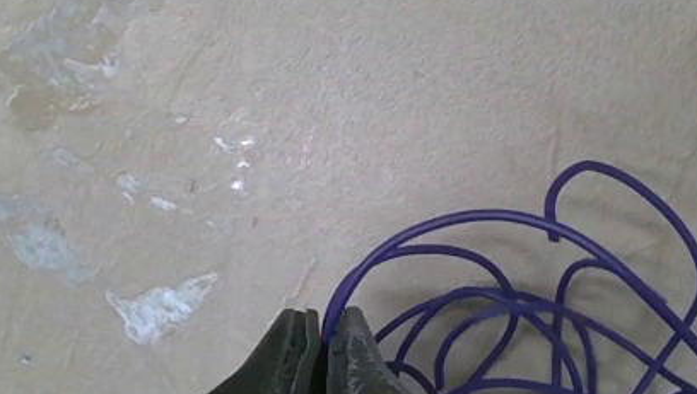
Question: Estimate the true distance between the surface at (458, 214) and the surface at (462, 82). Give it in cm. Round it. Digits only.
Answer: 3

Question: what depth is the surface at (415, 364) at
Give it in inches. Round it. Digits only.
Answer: 7

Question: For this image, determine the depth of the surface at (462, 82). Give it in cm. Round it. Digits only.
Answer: 17

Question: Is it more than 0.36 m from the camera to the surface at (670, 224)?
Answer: No.

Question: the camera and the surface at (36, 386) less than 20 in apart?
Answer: Yes.

